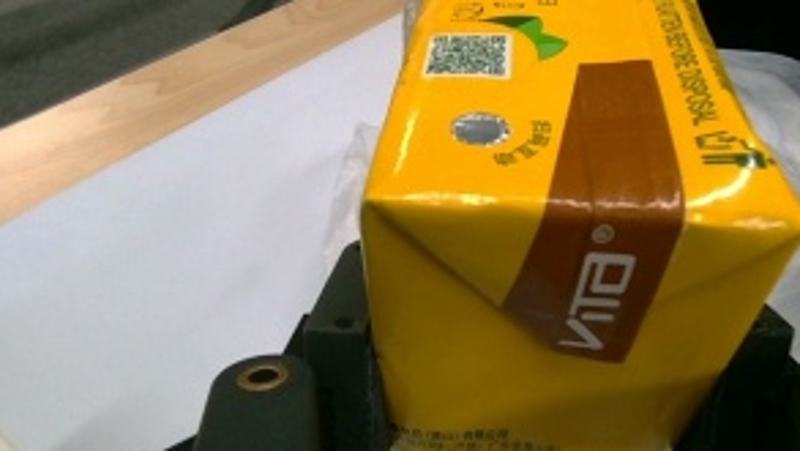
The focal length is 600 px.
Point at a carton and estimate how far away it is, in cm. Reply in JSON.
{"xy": [585, 220], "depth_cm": 5.9}
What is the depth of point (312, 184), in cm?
34.7
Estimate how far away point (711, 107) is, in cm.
7.0
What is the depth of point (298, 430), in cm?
6.3
